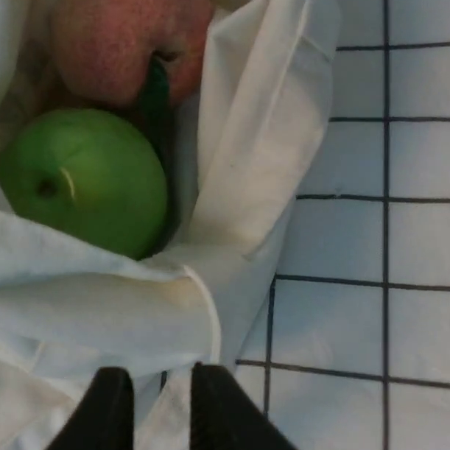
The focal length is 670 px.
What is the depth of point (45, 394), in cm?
31.6
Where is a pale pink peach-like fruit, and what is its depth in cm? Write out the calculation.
Position in the image: (124, 32)
Edges: (48, 36), (206, 36)
Apparent size = 206 - 48 = 158 px
True size ≈ 7.4 cm
Distance from the camera = focal length * true size / apparent size = 670 * 7.4 / 158 = 31.4 cm
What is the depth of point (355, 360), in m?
0.30
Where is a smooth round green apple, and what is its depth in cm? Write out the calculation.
Position in the image: (82, 180)
Edges: (10, 142), (168, 204)
Apparent size = sqrt((168 - 10)^2 + (204 - 142)^2) = 170 px
True size ≈ 7.4 cm
Distance from the camera = focal length * true size / apparent size = 670 * 7.4 / 170 = 29.2 cm
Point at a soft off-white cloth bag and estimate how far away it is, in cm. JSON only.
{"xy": [65, 311], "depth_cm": 25.3}
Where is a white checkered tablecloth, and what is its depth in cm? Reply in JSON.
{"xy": [447, 245], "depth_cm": 30.2}
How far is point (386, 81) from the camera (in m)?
0.34
